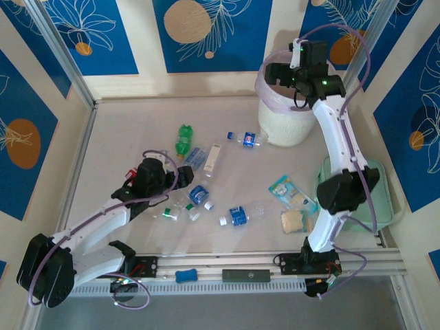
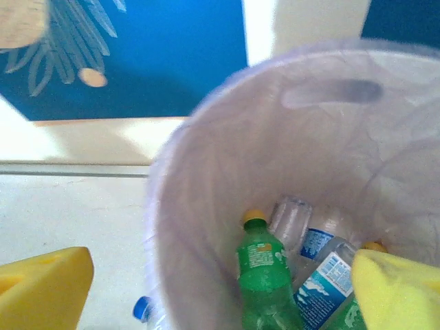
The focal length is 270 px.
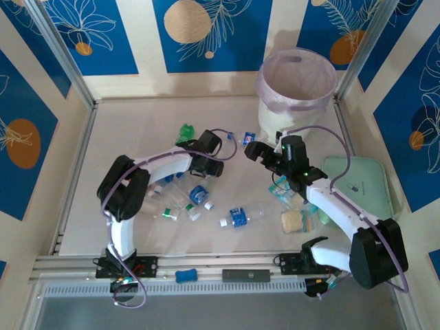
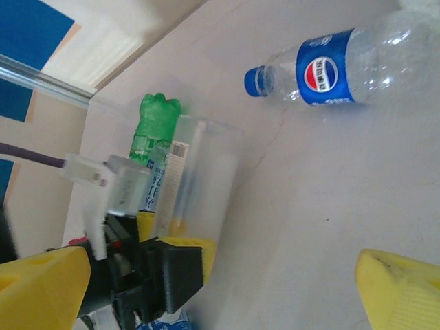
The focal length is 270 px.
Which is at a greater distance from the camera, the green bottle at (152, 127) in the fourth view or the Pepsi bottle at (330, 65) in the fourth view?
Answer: the green bottle
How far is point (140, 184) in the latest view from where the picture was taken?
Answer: 218 millimetres
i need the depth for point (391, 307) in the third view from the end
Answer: 74 millimetres
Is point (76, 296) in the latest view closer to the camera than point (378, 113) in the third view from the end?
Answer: yes
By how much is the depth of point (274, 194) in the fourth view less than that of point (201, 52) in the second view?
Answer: 58 millimetres
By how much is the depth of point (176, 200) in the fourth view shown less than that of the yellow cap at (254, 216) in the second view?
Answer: 116 millimetres
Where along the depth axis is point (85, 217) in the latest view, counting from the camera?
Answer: 216 millimetres
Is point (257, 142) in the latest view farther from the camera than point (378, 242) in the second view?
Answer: no
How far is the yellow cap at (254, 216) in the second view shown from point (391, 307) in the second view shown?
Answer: 296 millimetres
